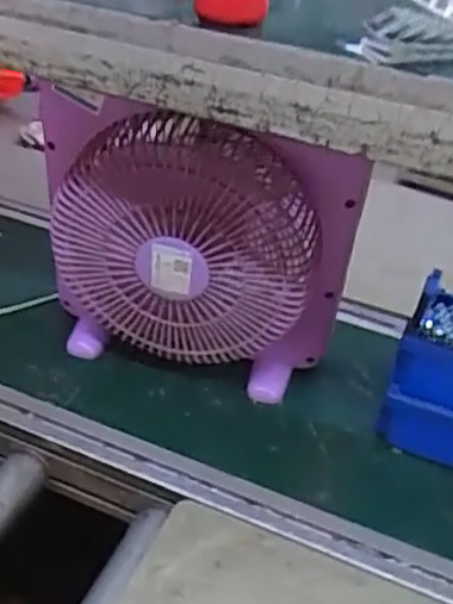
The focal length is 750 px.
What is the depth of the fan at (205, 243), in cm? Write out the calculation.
Edges: (37, 109), (368, 190)
Real size ~ 34.2 cm
Apparent size = sqrt((368 - 37)**2 + (190 - 109)**2) = 341 px
Depth = focal length * real size / apparent size = 750 * 34.2 / 341 = 75.2 cm
